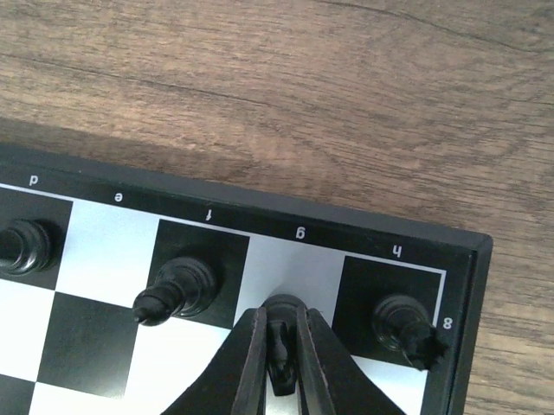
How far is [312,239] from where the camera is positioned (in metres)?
0.111

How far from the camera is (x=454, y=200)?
12.5 centimetres

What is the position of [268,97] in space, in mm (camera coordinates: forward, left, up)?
(131, 3, 43)

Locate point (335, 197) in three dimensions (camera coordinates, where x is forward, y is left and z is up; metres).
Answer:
(0.128, -0.023, 0.004)

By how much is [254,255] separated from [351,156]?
5.3 cm

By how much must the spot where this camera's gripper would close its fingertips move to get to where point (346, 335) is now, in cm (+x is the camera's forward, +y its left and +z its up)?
(1.4, -2.2, -0.7)

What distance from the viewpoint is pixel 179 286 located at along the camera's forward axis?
0.307ft

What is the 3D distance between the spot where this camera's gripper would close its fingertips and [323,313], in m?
0.020

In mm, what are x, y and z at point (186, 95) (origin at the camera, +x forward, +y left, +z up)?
(133, 35, 44)

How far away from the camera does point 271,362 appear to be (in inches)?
3.39

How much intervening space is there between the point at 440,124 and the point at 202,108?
0.300 feet

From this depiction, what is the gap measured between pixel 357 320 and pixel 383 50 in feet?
0.328

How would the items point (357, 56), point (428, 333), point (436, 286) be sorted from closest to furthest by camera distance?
1. point (428, 333)
2. point (436, 286)
3. point (357, 56)

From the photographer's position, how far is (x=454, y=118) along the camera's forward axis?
0.414 feet

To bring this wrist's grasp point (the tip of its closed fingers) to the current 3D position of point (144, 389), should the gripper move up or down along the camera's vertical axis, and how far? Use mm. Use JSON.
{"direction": "down", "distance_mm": 27}

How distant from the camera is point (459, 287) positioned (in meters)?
0.108

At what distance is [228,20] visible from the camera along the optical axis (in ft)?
0.437

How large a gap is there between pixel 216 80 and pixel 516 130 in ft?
0.377

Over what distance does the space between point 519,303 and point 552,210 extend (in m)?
0.036

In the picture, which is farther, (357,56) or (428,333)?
(357,56)

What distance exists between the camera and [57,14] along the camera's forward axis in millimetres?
138

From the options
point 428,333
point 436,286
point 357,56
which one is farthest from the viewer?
point 357,56

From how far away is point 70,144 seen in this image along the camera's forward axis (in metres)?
0.135

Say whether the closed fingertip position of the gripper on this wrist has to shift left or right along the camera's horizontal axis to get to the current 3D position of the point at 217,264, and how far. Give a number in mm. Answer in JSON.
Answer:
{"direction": "left", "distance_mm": 21}

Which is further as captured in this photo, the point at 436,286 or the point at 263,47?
the point at 263,47
